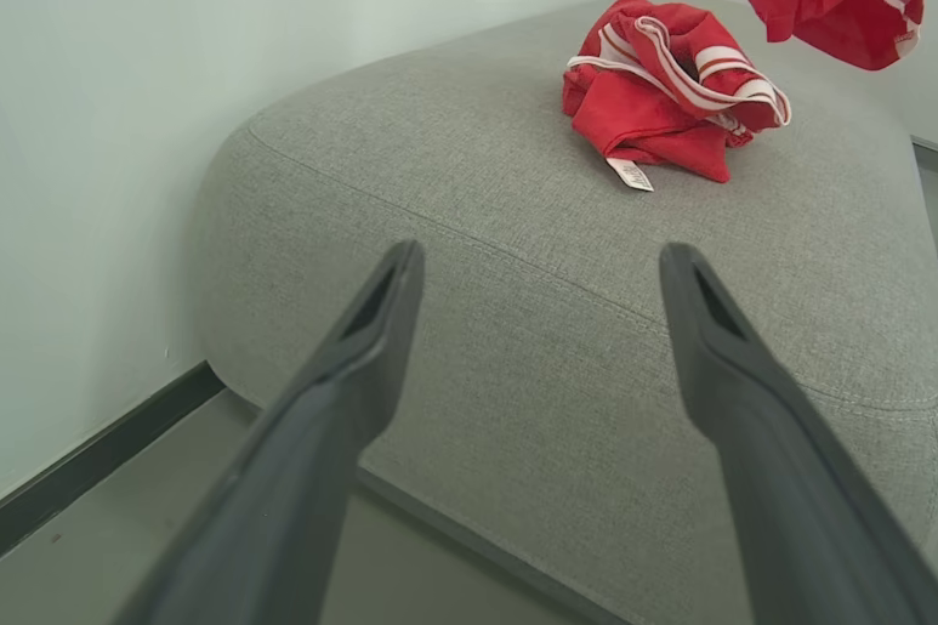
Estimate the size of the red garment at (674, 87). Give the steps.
Actual size ~ 11.7 cm
Opposite edges: (604, 155), (729, 35)
Apparent size = sqrt((729 - 604)**2 + (155 - 35)**2) = 173 px
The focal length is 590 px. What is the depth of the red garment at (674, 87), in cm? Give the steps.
Distance from the camera = focal length * actual size / apparent size = 590 * 11.7 / 173 = 39.9 cm
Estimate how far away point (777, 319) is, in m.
0.344
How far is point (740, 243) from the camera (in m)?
0.382
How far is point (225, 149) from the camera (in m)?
0.431
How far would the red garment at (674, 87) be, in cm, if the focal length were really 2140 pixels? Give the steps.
Distance from the camera = focal length * actual size / apparent size = 2140 * 11.7 / 173 = 144.7 cm
